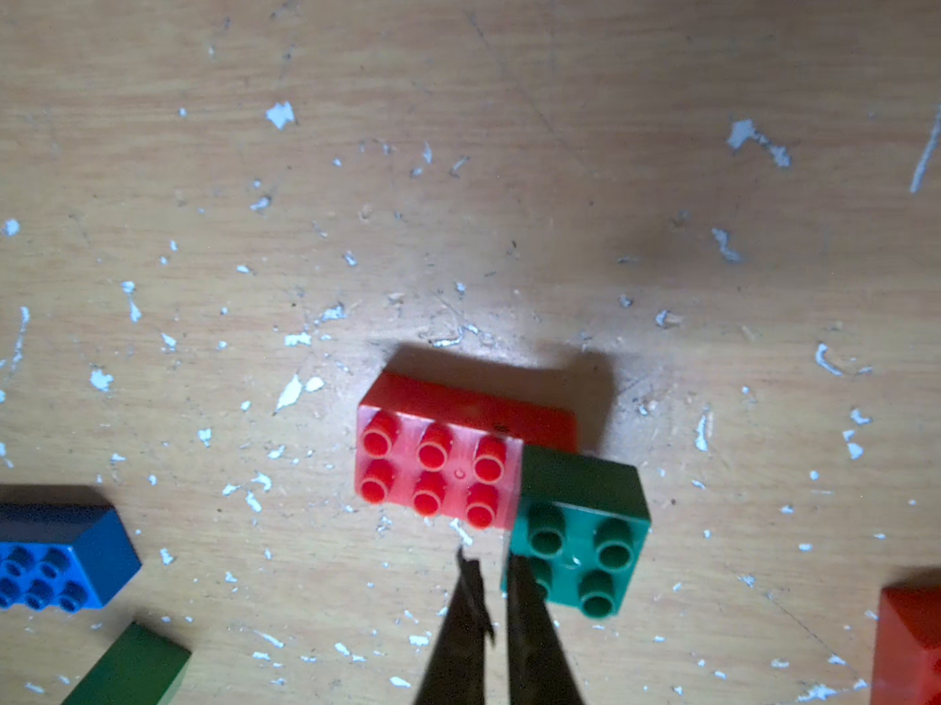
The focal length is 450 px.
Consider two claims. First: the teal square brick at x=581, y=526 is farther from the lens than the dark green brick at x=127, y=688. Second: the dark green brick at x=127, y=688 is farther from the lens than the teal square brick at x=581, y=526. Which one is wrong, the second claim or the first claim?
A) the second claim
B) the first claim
B
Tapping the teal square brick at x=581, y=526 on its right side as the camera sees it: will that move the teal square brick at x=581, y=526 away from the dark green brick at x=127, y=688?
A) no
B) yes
A
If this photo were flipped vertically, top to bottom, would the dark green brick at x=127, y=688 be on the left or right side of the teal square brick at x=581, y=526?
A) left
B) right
A
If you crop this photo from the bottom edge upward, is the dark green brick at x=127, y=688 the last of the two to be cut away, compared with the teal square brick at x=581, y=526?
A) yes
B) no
B
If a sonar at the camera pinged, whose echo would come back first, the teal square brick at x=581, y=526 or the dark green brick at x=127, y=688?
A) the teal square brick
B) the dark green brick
A
